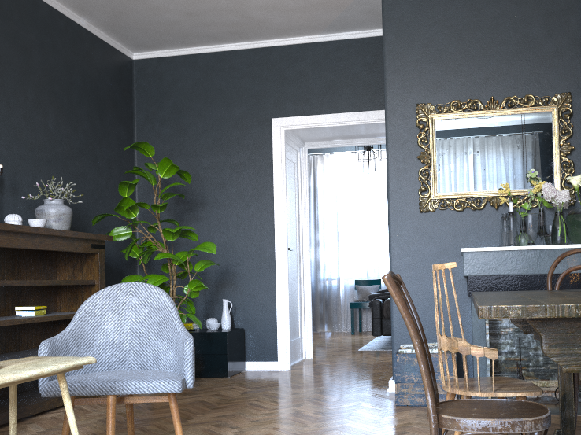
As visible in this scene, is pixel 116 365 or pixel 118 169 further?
pixel 118 169

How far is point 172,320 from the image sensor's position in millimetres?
3141

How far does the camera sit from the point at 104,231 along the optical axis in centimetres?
608

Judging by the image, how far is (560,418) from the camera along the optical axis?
2.83m

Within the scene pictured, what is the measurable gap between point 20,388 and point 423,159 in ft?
10.4

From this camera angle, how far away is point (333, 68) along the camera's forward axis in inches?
249

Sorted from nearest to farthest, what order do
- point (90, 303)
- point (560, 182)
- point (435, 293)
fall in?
point (435, 293) < point (90, 303) < point (560, 182)

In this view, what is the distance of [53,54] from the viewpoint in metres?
5.51

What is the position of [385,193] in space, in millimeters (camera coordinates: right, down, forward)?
(1459, -373, 10715)

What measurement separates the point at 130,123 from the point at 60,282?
2.38 meters

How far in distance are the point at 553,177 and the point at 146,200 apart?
372 cm

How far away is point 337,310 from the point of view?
422 inches

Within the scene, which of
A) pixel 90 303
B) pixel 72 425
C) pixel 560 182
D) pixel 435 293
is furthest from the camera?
pixel 560 182

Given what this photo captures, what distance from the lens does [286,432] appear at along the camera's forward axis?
11.9ft

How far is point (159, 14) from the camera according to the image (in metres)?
5.85

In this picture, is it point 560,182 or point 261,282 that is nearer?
point 560,182

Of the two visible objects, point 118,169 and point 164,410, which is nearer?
point 164,410

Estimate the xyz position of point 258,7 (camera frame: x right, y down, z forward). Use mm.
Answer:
(-252, -1681, 5722)

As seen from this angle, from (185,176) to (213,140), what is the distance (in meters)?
0.99

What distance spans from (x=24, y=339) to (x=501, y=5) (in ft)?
13.2

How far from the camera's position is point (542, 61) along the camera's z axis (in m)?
4.79

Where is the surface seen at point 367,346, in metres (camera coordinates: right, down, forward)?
(0.91, 1.53, 8.16)

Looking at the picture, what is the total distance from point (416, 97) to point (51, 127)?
8.99 feet
